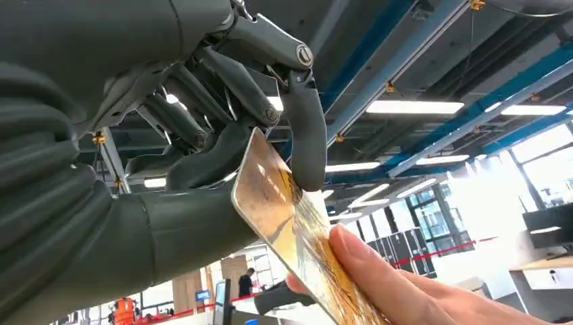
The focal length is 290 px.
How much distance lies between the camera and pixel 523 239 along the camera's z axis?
6.812ft

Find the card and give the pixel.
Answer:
(290, 231)
